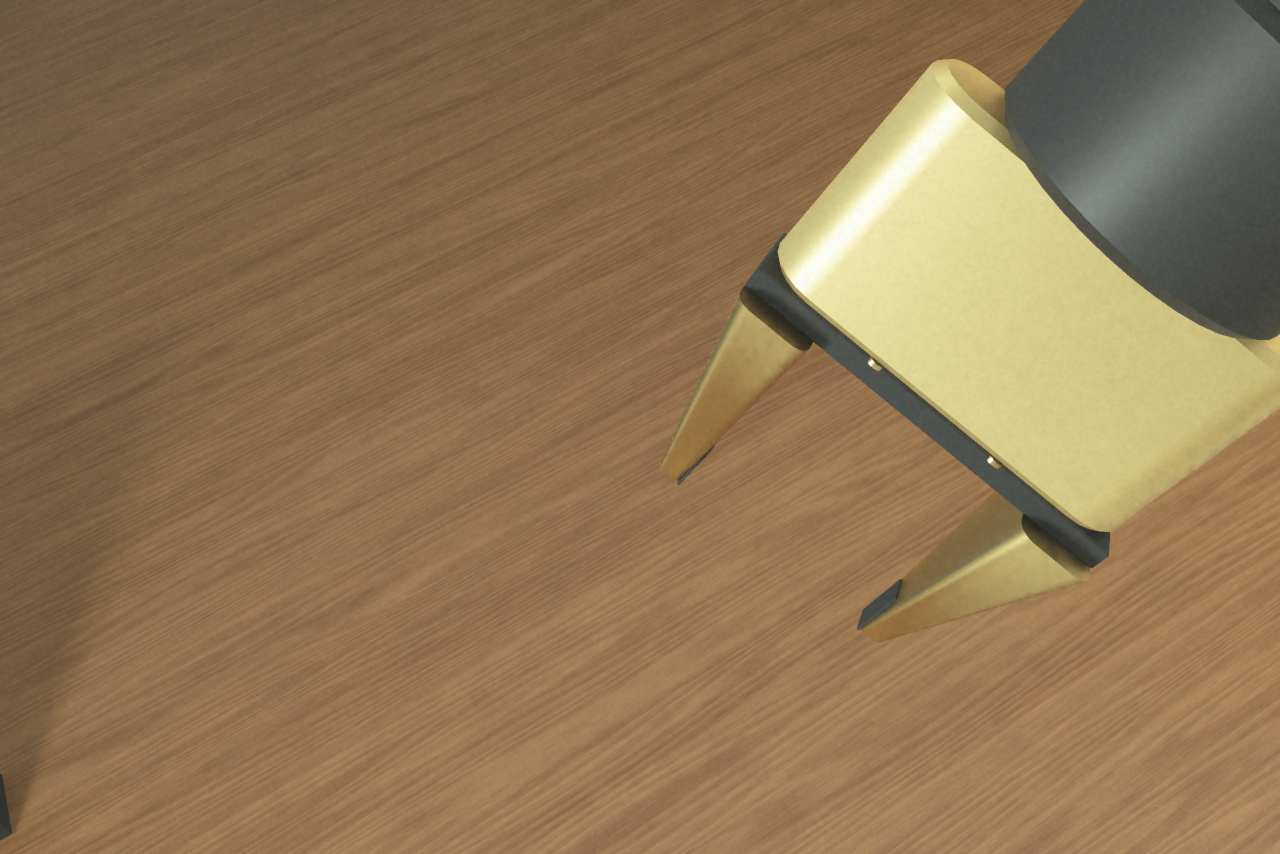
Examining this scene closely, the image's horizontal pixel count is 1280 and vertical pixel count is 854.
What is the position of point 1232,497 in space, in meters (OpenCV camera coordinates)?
(0.689, 0.082, 1.365)

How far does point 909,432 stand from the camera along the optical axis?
1.531 meters

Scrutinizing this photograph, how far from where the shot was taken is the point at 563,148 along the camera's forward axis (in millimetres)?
2191

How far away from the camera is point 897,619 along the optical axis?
0.958 feet

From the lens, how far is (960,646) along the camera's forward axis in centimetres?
129.6

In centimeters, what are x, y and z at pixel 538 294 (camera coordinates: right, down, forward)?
(-16.3, -21.3, 189.1)

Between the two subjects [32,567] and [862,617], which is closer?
[862,617]

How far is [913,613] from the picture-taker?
288 millimetres

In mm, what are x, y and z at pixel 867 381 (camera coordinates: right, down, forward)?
(50, -10, 258)

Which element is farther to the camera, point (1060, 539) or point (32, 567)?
point (32, 567)

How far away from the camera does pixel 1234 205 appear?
0.192m

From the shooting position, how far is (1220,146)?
0.189 metres

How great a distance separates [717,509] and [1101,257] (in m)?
1.283

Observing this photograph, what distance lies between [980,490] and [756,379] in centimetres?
124.5

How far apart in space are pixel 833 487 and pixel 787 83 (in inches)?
39.86

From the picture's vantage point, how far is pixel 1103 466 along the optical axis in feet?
0.810

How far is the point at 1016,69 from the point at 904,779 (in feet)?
4.561

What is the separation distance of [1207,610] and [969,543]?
114.1 cm

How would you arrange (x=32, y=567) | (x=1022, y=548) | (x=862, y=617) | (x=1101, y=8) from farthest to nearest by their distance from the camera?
(x=32, y=567)
(x=862, y=617)
(x=1022, y=548)
(x=1101, y=8)

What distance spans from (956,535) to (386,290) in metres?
1.783

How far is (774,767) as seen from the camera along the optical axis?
4.060 feet

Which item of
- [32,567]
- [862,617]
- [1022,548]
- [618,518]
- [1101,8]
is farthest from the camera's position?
[32,567]
